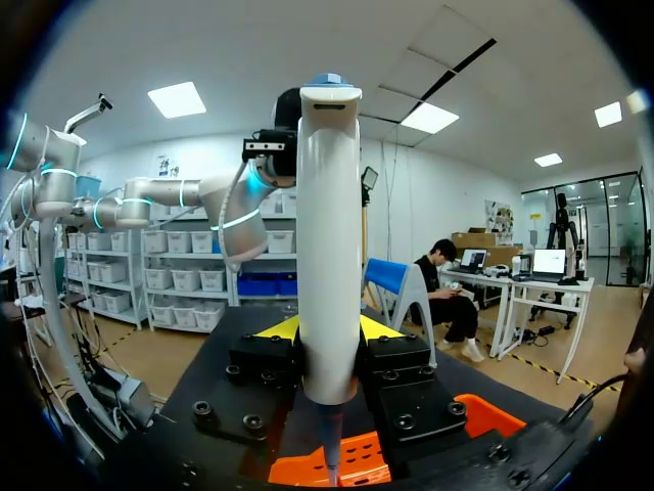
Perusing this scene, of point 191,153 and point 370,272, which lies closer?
point 370,272

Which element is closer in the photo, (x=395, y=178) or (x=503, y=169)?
(x=395, y=178)

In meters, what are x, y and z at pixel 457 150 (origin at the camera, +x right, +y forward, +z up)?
(2.240, 3.139, 1.562)

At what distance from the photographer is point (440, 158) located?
3.351 meters

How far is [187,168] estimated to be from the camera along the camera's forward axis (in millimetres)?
2400

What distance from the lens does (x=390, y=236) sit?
9.924 ft

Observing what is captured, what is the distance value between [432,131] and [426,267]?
2.047 meters

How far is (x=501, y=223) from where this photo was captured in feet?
12.094

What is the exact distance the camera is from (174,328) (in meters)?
1.837

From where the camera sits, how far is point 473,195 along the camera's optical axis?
351.3 centimetres

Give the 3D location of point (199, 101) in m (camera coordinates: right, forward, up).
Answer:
(-1.460, 1.703, 1.519)

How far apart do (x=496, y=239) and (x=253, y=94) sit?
4.548m

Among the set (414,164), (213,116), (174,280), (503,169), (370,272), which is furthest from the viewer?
(503,169)

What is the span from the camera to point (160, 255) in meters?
1.828

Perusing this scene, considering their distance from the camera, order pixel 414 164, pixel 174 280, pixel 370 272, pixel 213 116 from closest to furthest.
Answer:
1. pixel 370 272
2. pixel 174 280
3. pixel 213 116
4. pixel 414 164

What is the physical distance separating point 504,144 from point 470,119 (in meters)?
1.155

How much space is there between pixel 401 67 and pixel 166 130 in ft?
10.024

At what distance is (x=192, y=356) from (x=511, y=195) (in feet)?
21.697

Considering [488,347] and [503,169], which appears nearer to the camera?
[488,347]

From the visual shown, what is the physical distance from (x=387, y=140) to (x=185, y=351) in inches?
150.92

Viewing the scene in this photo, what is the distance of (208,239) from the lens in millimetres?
2040

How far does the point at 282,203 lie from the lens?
226.1 centimetres

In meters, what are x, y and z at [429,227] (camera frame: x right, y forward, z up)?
(1.579, 3.216, 0.180)
